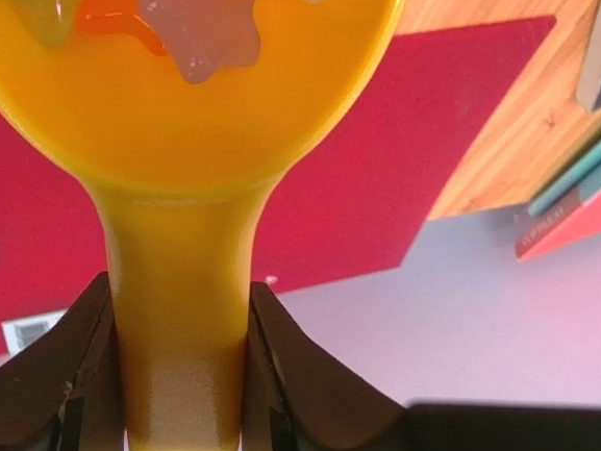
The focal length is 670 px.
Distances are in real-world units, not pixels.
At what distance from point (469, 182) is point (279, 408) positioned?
43.6 centimetres

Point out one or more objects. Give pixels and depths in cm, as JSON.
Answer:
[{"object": "yellow scoop", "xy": [172, 128], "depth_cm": 8.3}]

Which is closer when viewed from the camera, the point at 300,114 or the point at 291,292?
the point at 300,114

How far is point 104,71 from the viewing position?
80 mm

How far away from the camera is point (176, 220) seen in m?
0.092

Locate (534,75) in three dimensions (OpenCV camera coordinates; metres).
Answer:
(0.128, -0.084, 0.397)

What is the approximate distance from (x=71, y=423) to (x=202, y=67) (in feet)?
0.146

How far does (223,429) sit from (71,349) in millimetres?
34

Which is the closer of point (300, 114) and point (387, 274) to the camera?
point (300, 114)

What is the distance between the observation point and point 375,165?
408 mm

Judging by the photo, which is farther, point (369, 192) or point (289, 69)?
point (369, 192)

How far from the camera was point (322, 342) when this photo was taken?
0.505 meters

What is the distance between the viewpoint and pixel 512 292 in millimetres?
596

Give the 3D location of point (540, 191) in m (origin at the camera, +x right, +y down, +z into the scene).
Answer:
(0.181, -0.027, 0.555)

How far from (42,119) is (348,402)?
5.0 centimetres

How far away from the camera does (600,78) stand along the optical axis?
1.300 feet

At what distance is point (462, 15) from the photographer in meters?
0.322

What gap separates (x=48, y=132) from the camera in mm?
80
